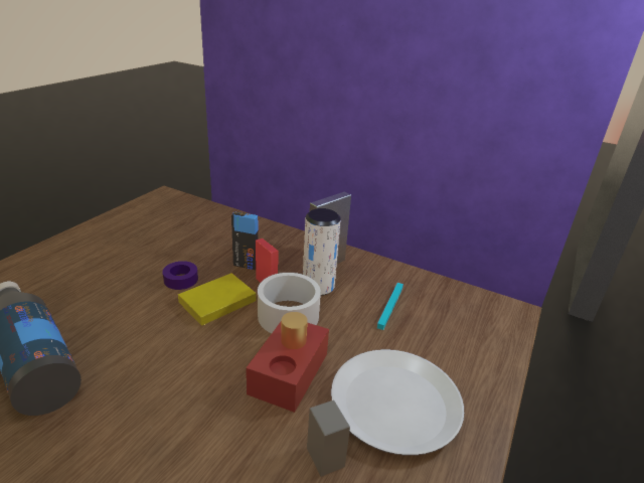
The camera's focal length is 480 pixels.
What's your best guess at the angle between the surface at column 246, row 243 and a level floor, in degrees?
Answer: 90°.
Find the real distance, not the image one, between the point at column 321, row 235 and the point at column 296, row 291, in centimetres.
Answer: 10.0 cm.
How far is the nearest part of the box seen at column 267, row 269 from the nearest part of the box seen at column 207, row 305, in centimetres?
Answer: 3.1 cm.
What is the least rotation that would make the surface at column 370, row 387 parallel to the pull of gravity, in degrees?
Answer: 90°.
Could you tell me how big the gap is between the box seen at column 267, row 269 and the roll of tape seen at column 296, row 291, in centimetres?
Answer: 1.9 cm.
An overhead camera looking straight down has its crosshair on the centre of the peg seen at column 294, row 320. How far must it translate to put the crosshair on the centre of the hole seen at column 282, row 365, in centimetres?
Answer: 4.5 cm.
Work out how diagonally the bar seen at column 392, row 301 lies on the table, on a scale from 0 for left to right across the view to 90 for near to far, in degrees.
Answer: 68°.
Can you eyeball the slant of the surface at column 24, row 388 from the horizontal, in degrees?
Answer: 90°.
